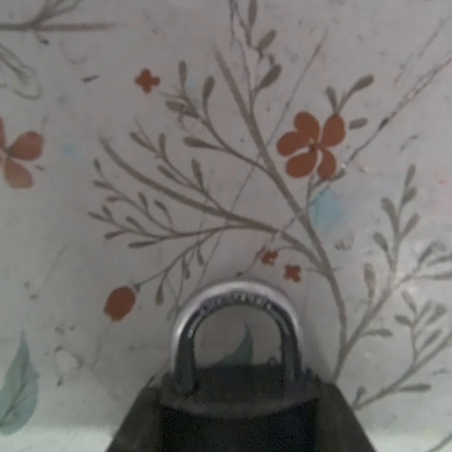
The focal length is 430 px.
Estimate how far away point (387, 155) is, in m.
0.081
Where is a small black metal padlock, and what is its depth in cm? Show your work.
Pixel: (238, 412)
Endpoints: (159, 402), (316, 402)
Apparent size = 316 − 159 = 157 px
Physical size ≈ 3.1 cm
Depth = focal length × physical size / apparent size = 430 × 3.1 / 157 = 8.5 cm
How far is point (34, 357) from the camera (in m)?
0.094
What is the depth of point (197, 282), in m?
0.088
